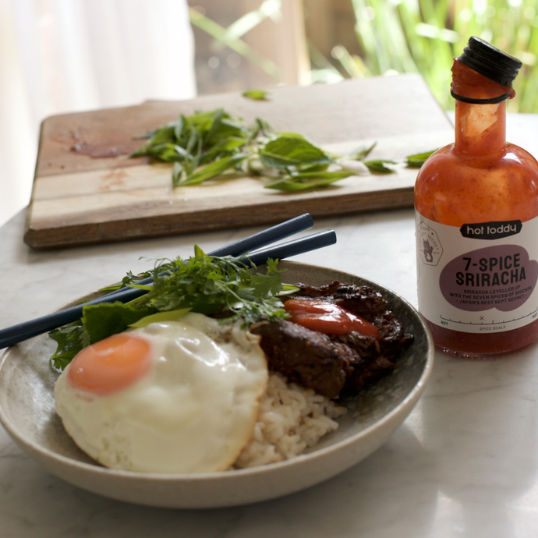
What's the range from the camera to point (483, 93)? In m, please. 0.482 metres
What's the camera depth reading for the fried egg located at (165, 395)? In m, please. 0.447 metres
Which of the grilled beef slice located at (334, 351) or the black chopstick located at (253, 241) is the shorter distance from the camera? the grilled beef slice
